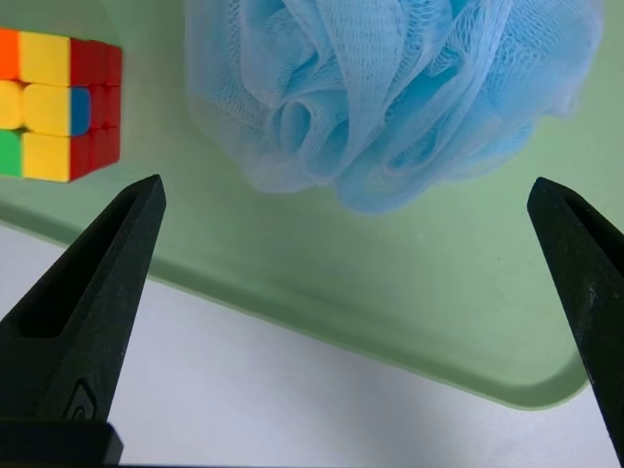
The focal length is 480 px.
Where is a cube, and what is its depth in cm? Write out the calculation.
Pixel: (21, 94)
Edge pixels: (6, 175), (25, 31)
Size in pixels = sqrt((25 - 6)^2 + (175 - 31)^2) = 145 px
Actual size: about 5.4 cm
Depth = focal length * actual size / size in pixels = 480 * 5.4 / 145 = 17.9 cm
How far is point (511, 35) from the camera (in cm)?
12.7
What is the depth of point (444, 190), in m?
0.24
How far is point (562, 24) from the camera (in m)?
0.12
